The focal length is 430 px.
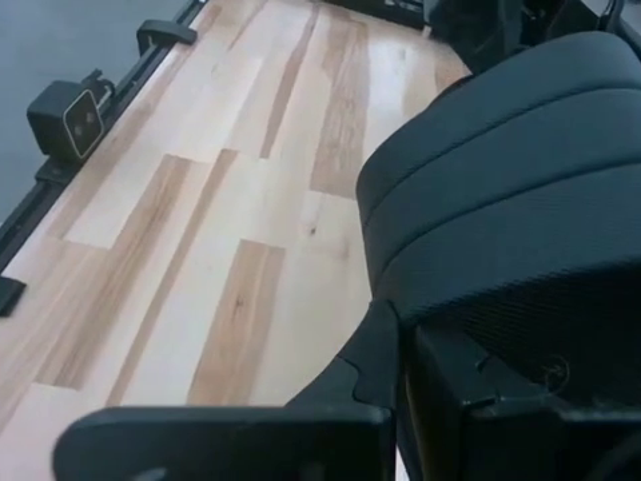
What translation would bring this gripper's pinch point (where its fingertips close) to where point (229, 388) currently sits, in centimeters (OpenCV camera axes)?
(-8.0, 7.7, 18.2)

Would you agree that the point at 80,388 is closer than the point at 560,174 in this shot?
No

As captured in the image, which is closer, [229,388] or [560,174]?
[560,174]

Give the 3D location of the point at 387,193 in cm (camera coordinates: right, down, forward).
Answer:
(1.9, -1.3, 11.9)

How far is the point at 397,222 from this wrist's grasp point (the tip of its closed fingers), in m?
0.024

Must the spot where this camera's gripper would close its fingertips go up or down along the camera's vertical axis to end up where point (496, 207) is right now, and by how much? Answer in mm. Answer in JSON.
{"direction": "up", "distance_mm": 26}

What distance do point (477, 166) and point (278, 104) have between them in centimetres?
42.1

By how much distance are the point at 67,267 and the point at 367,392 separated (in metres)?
0.320

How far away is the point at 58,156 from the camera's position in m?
0.369

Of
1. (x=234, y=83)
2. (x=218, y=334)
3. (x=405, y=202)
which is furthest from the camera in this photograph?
(x=234, y=83)

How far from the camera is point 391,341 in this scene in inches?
3.15

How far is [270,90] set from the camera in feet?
1.667

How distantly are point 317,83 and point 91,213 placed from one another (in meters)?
0.303

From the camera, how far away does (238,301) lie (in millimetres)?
330

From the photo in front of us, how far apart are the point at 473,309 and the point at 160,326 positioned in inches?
10.43

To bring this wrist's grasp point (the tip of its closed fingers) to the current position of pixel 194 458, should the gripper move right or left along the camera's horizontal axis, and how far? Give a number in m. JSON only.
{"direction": "left", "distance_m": 0.031}

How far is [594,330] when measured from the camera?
0.280 feet

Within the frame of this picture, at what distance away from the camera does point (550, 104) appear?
0.098 meters

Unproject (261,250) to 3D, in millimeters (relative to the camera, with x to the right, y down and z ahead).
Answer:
(-48, 8, 363)

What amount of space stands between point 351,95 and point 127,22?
0.934 ft

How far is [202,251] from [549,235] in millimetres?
302

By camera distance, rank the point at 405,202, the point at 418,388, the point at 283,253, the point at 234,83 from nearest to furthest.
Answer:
the point at 418,388 < the point at 405,202 < the point at 283,253 < the point at 234,83

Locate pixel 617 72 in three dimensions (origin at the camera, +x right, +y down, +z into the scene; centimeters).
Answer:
(7.0, -4.0, 9.6)

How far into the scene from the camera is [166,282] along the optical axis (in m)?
0.330

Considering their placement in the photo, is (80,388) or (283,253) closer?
(80,388)

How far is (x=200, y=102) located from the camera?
0.469 m

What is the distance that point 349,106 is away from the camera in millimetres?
518
